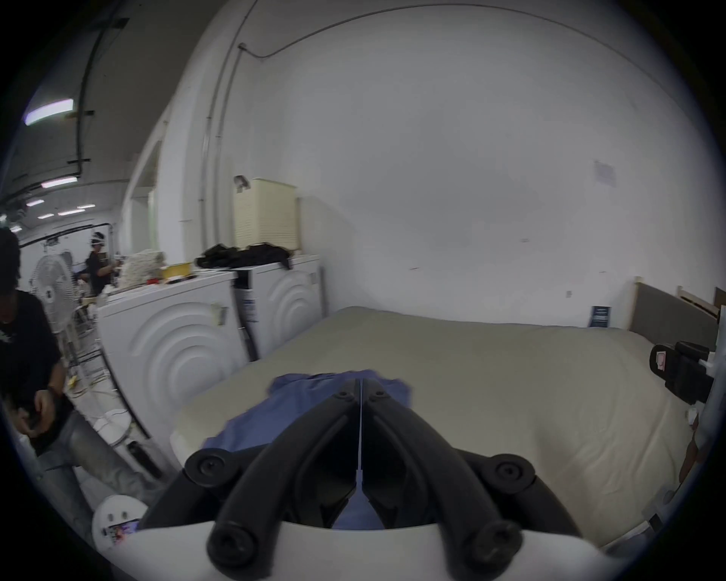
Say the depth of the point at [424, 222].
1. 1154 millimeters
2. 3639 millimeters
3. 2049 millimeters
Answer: 1.
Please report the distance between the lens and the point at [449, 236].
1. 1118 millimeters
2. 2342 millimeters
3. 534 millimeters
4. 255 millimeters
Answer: 1.
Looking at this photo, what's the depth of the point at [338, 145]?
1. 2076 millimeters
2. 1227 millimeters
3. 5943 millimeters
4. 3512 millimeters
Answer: 2.
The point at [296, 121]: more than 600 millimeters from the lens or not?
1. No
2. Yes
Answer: 2.
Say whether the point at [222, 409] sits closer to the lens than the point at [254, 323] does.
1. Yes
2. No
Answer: 1.
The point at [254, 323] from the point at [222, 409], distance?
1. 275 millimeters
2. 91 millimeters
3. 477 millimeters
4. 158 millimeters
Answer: 3.
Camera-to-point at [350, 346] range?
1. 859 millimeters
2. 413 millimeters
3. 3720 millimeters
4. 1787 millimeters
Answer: 1.
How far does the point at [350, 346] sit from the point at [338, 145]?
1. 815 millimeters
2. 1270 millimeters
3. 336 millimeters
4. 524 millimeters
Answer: 2.
